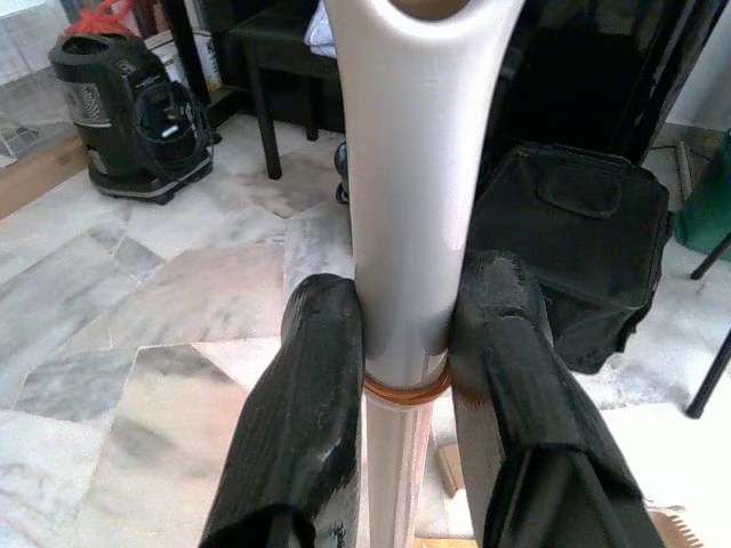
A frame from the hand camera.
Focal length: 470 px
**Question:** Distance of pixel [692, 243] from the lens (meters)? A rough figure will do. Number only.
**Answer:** 1.18

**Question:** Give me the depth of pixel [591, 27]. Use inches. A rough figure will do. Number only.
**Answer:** 44

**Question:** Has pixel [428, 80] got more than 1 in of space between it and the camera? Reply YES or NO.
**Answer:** YES

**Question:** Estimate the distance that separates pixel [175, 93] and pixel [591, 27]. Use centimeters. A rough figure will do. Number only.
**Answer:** 108

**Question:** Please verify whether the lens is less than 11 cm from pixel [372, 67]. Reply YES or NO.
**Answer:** YES

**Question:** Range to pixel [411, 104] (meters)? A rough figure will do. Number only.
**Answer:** 0.06

